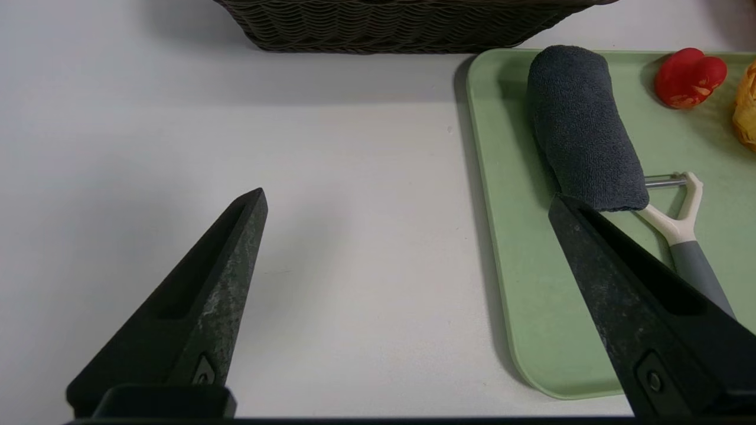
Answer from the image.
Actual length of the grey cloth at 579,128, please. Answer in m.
About 0.129 m.
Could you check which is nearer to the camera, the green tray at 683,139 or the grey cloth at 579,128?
Pretty sure it's the grey cloth.
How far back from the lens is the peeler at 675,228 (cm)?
The depth is 28.2 cm.
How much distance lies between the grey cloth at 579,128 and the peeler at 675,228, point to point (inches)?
It's about 4.3 in.
